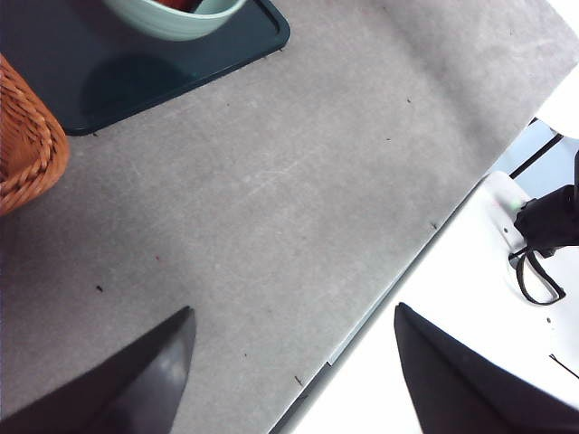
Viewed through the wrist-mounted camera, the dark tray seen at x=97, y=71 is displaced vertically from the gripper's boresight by 2.5 inches up.
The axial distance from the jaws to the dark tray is 10.0 inches.
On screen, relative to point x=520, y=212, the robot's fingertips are lower.
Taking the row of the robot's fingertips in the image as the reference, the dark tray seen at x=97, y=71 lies above it.
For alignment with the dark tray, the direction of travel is left.
